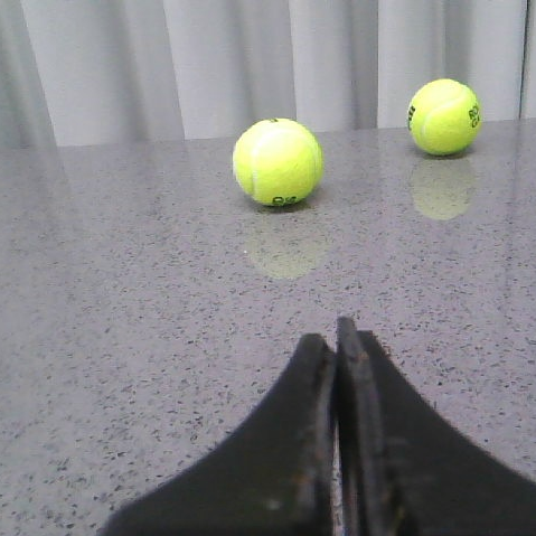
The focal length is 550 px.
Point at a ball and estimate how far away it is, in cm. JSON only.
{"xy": [278, 159], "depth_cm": 41.5}
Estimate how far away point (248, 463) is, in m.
0.069
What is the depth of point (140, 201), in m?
0.490
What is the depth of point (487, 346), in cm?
25.8
